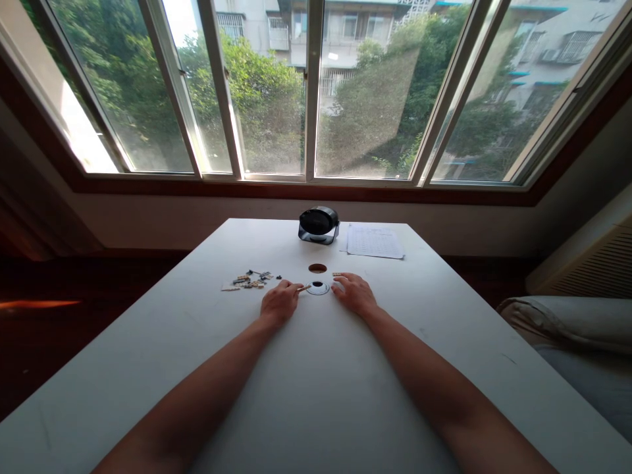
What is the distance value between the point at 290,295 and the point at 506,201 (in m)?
2.12

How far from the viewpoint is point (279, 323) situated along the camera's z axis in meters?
0.44

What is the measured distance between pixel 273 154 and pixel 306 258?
21.637 ft

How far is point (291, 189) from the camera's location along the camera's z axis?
146.5cm

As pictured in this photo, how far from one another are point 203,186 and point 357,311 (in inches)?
58.30

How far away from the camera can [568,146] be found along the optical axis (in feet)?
4.16

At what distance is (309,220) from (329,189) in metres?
0.83

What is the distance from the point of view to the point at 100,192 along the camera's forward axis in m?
1.54

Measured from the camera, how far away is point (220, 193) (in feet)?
4.81

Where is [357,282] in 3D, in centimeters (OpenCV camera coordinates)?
(10.9, 15.8, 53.9)

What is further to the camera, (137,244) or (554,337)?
(137,244)

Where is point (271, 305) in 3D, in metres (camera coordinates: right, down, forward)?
(-0.101, 0.205, 0.465)

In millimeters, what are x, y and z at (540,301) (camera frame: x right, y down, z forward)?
(1004, 383, 925)

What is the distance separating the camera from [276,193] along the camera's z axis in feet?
4.93

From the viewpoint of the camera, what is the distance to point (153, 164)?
1.41 m

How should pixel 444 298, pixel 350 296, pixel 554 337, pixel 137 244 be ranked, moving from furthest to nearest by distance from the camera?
pixel 137 244 > pixel 554 337 > pixel 444 298 > pixel 350 296

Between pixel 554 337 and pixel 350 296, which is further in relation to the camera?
pixel 554 337

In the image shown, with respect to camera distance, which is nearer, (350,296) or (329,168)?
(350,296)

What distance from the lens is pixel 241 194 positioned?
1443 mm

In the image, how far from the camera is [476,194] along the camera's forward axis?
1.63m

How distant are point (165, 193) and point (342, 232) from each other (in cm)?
144.2

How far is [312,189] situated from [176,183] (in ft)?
3.15

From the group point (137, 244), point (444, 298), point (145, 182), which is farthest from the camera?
point (137, 244)
